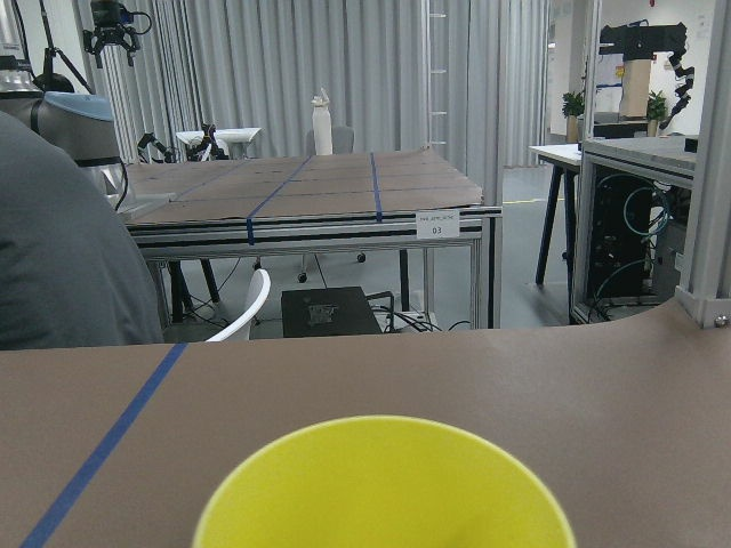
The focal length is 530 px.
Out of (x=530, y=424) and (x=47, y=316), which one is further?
(x=47, y=316)

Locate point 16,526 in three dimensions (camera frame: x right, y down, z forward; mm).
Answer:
(-159, 114, 239)

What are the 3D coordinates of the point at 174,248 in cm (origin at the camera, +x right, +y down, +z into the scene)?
(-36.4, -5.3, 100.8)

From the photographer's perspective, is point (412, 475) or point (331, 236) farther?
point (331, 236)

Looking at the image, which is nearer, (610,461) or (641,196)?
(610,461)

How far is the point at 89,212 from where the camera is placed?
69.3cm

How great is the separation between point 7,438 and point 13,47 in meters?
1.075

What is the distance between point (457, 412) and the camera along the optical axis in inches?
12.08

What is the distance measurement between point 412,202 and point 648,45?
84.61 inches

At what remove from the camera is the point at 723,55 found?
12.88 inches

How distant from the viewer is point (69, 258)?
63.8 centimetres

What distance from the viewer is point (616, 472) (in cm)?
25.3

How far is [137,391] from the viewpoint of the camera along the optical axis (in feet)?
1.149

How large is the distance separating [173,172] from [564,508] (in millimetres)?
1820

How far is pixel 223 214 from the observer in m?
1.052

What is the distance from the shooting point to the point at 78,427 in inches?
12.31

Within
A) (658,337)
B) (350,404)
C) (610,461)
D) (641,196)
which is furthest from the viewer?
(641,196)

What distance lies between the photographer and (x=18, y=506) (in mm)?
252

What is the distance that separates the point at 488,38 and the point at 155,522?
0.900 m

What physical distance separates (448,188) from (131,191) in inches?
28.08

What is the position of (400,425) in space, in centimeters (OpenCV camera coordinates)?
(1.0, 4.5, 15.9)

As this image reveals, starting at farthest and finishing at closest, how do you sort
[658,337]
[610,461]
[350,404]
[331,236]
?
1. [331,236]
2. [658,337]
3. [350,404]
4. [610,461]

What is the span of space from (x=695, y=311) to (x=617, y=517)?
21.1 cm
